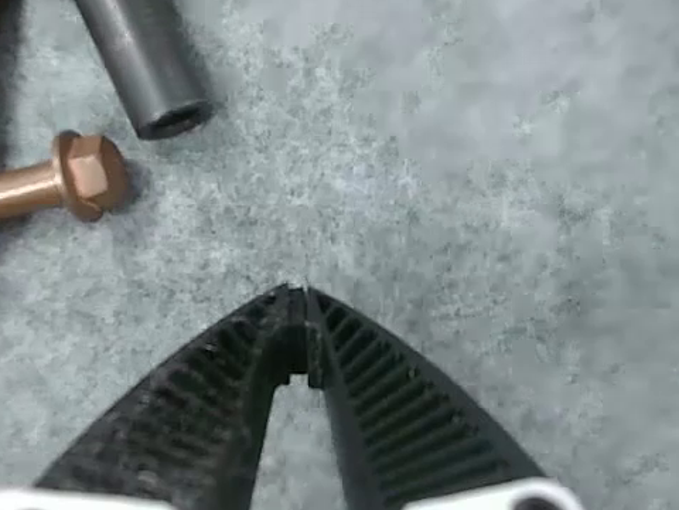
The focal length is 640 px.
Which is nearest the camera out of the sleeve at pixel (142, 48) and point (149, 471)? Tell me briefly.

Of point (149, 471) and the sleeve at pixel (142, 48), the one nearer the lens is point (149, 471).

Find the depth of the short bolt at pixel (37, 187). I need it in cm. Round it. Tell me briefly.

From the lens, the short bolt at pixel (37, 187) is about 14 cm away.

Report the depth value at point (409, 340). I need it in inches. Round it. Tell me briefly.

From where the picture was taken, point (409, 340) is about 6 in away.

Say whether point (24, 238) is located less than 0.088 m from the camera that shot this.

No

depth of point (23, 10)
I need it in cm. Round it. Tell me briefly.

The range from the camera to point (23, 10) is 15 cm.

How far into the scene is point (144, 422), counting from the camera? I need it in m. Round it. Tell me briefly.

Point (144, 422) lies at roughly 0.09 m from the camera.

